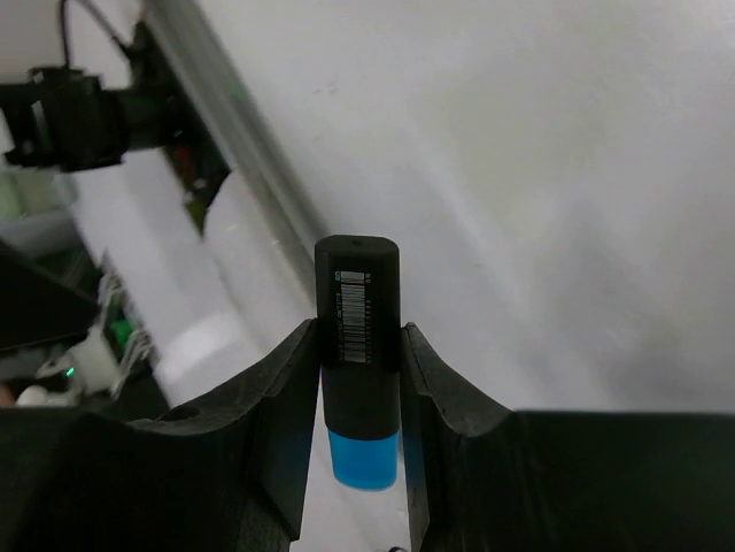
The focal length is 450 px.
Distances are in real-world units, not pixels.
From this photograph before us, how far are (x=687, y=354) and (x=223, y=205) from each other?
0.414 m

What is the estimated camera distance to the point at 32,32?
24.59 inches

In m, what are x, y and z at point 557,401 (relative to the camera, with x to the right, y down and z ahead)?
(0.110, 0.079, 0.274)

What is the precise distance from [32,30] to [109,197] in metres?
0.243

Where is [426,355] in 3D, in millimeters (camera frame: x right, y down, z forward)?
(12, 20, 109)

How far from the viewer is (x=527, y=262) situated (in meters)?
0.259

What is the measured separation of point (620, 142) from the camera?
208 millimetres

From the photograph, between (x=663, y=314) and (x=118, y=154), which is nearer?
(x=663, y=314)

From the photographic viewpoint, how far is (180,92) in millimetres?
455

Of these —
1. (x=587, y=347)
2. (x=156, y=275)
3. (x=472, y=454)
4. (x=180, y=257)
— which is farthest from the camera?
(x=156, y=275)

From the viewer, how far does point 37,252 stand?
8.178 feet

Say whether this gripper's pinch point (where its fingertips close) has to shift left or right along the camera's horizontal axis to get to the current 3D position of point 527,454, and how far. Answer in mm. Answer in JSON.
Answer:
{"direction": "right", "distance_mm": 16}

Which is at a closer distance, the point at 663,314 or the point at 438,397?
the point at 438,397

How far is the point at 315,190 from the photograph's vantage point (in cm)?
37.1

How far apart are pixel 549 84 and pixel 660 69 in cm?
4.8

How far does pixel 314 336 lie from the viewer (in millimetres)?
128

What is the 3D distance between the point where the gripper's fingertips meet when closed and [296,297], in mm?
289

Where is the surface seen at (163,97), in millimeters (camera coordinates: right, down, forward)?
(-216, -177, 451)

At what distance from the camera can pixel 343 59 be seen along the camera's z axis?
307mm

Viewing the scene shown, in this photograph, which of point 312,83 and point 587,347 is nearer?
point 587,347

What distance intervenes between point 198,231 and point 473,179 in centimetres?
38.5

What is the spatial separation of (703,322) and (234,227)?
400 millimetres

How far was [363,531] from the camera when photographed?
0.483 metres

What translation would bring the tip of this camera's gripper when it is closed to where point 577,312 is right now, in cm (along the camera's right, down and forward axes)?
(11.6, 0.3, 9.9)

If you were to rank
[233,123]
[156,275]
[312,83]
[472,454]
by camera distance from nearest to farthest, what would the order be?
[472,454], [312,83], [233,123], [156,275]

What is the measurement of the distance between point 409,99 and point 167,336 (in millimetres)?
626

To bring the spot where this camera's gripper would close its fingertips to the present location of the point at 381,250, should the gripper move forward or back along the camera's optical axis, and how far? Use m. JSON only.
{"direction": "back", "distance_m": 0.020}
